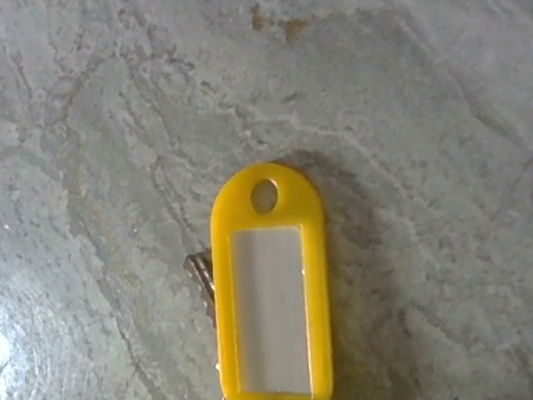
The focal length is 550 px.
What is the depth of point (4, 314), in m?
0.140
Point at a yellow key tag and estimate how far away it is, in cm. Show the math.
Position in the image: (266, 225)
Edges: (216, 303), (327, 297)
Size in the image = √((327 − 216)² + (303 − 297)²) = 111 px
Physical size ≈ 2.1 cm
Depth = focal length × physical size / size in the image = 550 × 2.1 / 111 = 10.4 cm
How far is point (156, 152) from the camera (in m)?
0.111
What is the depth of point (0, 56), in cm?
13.1
